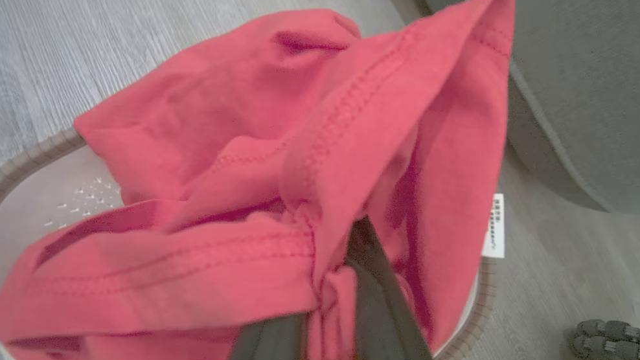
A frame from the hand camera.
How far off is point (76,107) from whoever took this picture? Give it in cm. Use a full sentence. The z-distance from the camera to point (76,107) is 33.2 centimeters.
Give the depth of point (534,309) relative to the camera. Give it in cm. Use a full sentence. From the lens, point (534,309) is about 41.6 centimeters away.
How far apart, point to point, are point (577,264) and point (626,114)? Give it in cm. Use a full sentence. Going straight from point (577,264) to point (626,114) covers 30.0 centimeters.
